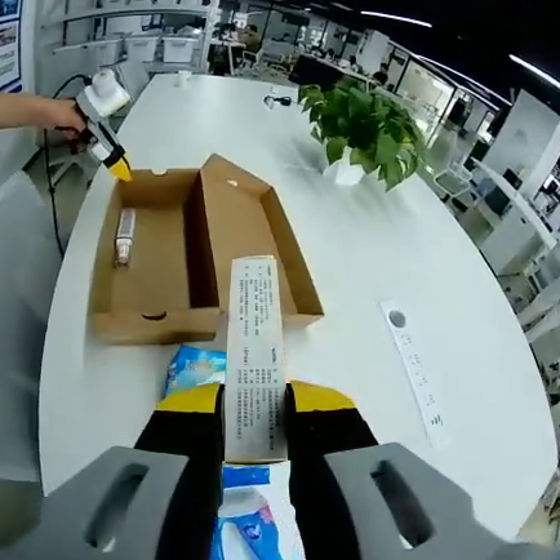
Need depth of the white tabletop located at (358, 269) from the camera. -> 0.524 m
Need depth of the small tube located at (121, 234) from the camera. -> 0.412 m
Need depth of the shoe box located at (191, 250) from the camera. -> 0.459 m
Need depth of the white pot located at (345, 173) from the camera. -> 0.705 m
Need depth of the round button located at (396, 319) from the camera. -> 0.461 m
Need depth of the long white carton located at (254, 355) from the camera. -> 0.121 m
